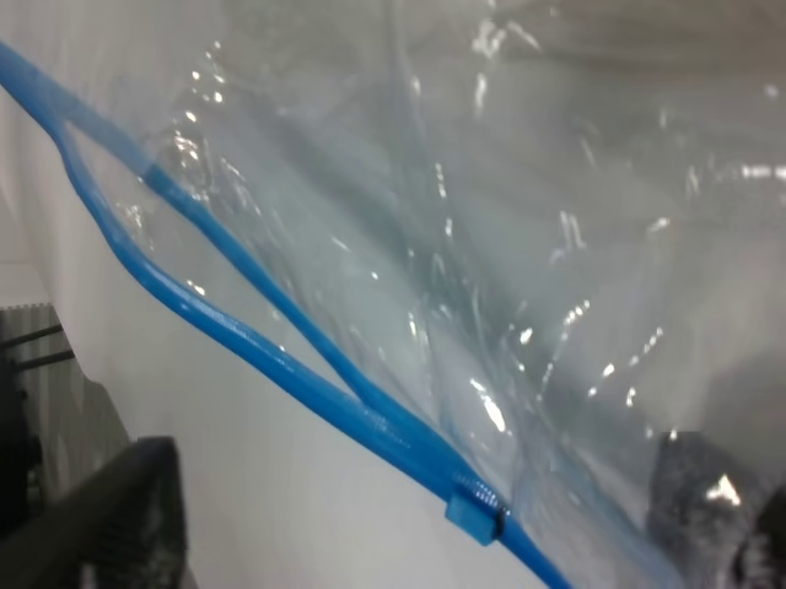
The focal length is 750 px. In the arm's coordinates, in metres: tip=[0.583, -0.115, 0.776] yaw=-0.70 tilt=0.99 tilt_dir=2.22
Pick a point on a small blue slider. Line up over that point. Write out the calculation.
Small blue slider: at (473, 517)
Going straight down, the gripper lands at: (601, 421)
Error right in the image ≈ -0.008 m
Error up in the image ≈ -0.016 m
Image right, in the arm's axes = (cos(yaw), sin(yaw)) = (cos(-0.70), sin(-0.70)) = (0.765, -0.644)
Image up, in the arm's axes = (-sin(yaw), cos(yaw)) = (0.644, 0.765)
Move = error right * image right + error up * image up = -0.008 * (0.765, -0.644) + (-0.016) * (0.644, 0.765) = (-0.016, -0.007) m
New position = tip + move = (0.583, -0.115) + (-0.016, -0.007) = (0.567, -0.122) m
Distance to move = sqrt((-0.016)^2 + (-0.007)^2) = 0.017 m
Already lined up (within 0.02 m)? 0.017 < 0.02, so yes
